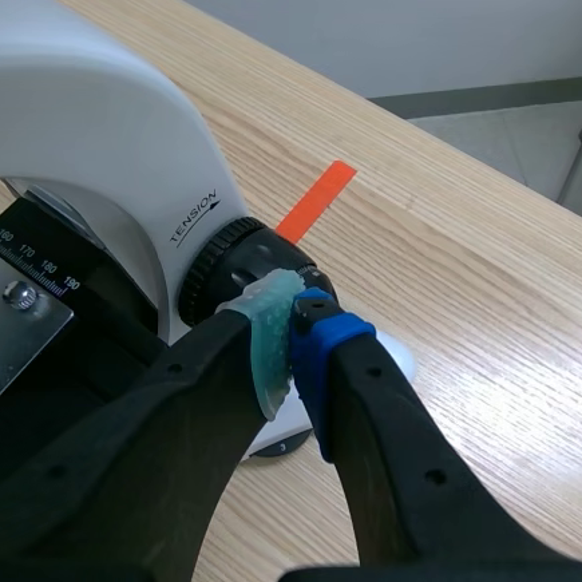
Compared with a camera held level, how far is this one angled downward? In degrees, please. 66 degrees.
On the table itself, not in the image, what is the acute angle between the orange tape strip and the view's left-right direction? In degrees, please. 53 degrees.
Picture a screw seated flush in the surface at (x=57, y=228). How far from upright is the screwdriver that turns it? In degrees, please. 30 degrees.
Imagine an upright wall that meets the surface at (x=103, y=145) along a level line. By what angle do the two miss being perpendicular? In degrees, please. 85 degrees.
